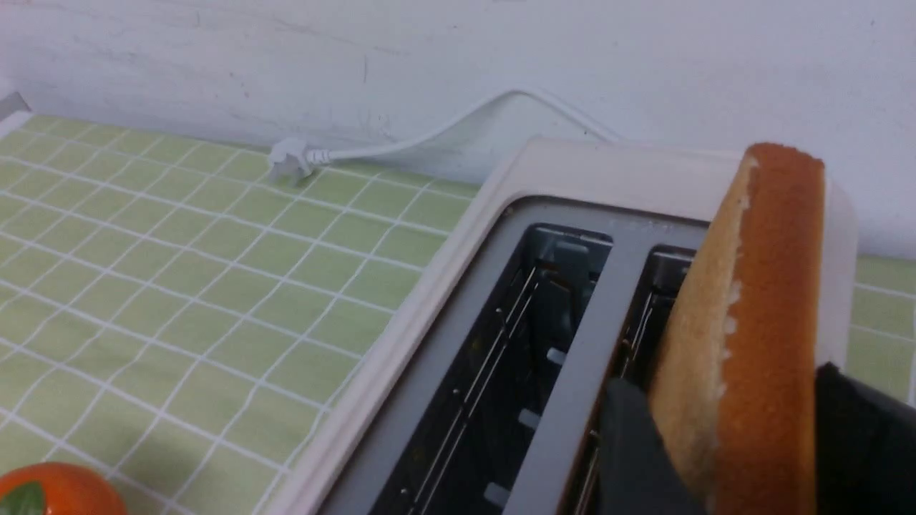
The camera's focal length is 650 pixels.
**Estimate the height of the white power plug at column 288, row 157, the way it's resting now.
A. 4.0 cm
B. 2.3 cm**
B

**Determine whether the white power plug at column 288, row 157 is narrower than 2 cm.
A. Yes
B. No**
B

